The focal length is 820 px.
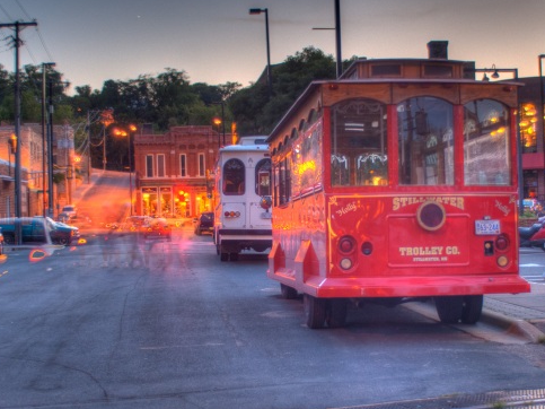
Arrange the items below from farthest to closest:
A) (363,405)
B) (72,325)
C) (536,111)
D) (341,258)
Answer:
(536,111) > (72,325) > (341,258) > (363,405)

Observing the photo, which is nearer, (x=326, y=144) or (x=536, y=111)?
(x=326, y=144)

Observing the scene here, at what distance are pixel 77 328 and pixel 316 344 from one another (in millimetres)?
3801

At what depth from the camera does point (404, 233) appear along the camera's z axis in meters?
9.74

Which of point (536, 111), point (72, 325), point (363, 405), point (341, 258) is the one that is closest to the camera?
point (363, 405)

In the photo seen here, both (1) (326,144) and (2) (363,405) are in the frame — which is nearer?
(2) (363,405)

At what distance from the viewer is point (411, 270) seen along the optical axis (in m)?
9.73

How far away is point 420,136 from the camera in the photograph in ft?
32.7

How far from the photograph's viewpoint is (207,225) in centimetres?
5171

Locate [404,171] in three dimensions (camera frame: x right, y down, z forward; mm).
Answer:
(1601, -404, 9811)

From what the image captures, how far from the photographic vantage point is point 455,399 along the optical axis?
683 centimetres

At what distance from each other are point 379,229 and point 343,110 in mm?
1512

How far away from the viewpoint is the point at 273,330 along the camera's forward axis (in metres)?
11.0

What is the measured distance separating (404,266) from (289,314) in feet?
10.6

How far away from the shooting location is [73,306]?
1424 centimetres

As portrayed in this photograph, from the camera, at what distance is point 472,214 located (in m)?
9.84

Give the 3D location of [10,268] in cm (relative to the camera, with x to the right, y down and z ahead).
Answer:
(-792, 193, 2525)

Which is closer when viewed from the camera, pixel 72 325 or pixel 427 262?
pixel 427 262

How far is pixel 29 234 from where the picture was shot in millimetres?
44213

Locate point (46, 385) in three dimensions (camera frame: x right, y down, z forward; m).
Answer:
(-2.19, 1.76, 8.08)

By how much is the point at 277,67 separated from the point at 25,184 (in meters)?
21.7

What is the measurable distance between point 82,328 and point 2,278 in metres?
10.2

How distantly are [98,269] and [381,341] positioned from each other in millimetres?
14763
